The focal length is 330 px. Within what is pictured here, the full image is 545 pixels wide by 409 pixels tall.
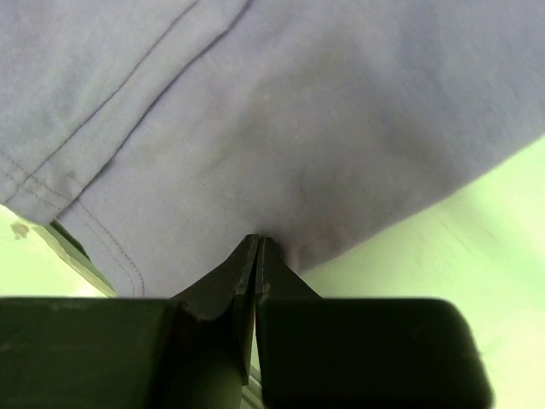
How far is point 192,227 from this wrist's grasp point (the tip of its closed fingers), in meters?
0.034

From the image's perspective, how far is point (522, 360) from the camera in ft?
0.436

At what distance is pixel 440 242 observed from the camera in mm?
126

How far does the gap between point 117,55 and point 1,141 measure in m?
0.084

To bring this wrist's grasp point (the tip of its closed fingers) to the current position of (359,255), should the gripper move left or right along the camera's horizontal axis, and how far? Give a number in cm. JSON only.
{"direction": "right", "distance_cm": 4.2}

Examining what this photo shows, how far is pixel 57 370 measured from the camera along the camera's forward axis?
0.102 feet

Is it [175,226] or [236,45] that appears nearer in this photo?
[236,45]

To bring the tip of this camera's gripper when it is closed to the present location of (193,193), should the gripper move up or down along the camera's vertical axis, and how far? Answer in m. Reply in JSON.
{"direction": "up", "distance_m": 0.024}

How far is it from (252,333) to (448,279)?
8.0 centimetres

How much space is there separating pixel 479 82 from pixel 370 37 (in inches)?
1.43

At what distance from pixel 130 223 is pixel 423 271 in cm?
13.8

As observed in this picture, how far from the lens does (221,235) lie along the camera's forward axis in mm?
157

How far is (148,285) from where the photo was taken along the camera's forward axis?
0.181 m

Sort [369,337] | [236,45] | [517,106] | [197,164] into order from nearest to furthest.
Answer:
1. [369,337]
2. [517,106]
3. [236,45]
4. [197,164]

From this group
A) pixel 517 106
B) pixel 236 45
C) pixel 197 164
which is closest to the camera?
pixel 517 106

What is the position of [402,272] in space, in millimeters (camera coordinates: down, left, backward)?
(26, -53, -136)

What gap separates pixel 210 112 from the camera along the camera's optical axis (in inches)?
5.24

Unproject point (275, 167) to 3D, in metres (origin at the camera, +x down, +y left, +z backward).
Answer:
(-0.017, -0.001, -0.136)

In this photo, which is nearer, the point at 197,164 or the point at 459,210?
the point at 459,210

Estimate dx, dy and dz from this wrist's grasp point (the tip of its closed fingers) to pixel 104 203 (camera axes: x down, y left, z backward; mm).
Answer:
(-20, 79, -19)

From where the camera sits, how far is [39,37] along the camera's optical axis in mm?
143

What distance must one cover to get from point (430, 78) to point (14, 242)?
0.244 m

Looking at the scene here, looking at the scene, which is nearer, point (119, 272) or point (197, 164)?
point (197, 164)

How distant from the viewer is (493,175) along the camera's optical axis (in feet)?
0.363

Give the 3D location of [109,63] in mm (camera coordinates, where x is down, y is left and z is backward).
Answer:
(-60, 68, -137)

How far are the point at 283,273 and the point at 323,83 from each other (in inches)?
2.65

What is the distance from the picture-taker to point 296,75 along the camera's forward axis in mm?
118
